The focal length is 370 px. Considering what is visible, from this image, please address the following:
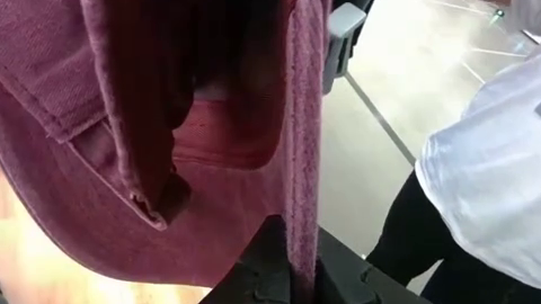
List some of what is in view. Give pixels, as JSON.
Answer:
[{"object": "soft maroon corduroy hat", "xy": [126, 113]}]

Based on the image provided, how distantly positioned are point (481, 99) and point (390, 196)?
4.531 feet

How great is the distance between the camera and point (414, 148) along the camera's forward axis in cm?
233.8

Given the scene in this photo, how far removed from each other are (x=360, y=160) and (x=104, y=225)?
200.6cm

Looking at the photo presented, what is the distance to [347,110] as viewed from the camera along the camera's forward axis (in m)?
2.36

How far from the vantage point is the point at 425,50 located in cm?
347.0

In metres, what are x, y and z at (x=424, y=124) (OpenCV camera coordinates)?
(1.075, -0.191, 2.578)

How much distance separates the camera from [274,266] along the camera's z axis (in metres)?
0.07

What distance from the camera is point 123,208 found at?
159mm

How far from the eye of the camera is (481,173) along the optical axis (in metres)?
0.66

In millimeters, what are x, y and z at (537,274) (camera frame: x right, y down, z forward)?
(473, 217, 638)

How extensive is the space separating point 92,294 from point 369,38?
126.67 inches

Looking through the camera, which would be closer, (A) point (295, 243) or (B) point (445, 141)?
(A) point (295, 243)

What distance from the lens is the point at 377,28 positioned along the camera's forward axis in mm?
3424

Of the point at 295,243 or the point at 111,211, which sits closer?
the point at 295,243

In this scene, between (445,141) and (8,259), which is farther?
(445,141)

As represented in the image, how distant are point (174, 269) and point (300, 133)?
121 millimetres

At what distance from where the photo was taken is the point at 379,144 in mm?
2242
